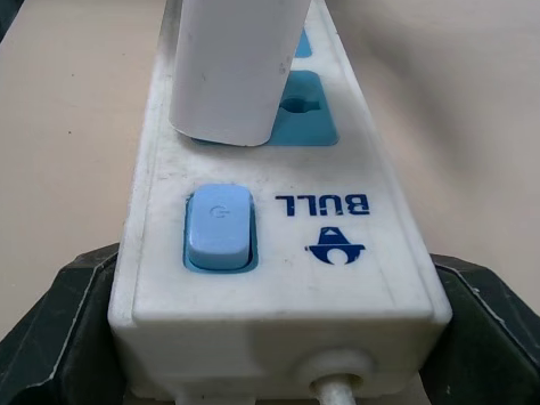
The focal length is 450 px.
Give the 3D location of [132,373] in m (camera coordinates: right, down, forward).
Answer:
(-0.024, 0.030, 0.075)

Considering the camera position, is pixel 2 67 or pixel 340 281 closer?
pixel 340 281

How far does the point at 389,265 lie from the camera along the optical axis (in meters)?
0.08

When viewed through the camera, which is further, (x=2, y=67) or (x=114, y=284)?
(x=2, y=67)

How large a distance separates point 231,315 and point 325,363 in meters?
0.02

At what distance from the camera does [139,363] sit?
7.3 centimetres

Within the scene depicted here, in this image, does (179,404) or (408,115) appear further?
(408,115)

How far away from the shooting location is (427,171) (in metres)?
0.16

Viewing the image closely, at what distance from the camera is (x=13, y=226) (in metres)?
0.12

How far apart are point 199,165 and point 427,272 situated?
4.7cm

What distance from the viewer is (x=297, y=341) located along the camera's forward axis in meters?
0.07

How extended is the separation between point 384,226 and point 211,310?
1.40 inches

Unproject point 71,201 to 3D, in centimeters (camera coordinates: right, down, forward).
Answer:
(-5.8, 0.0, 12.6)

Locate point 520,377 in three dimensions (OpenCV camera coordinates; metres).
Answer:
(0.034, 0.024, 0.062)

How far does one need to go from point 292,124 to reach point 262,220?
0.03 meters

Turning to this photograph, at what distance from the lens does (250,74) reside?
85mm

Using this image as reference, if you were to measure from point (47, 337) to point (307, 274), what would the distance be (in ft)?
0.13

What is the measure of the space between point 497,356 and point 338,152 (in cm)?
4.9

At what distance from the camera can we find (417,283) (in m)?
0.08

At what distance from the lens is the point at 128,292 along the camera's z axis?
69 millimetres

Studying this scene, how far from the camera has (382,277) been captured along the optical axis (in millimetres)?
76
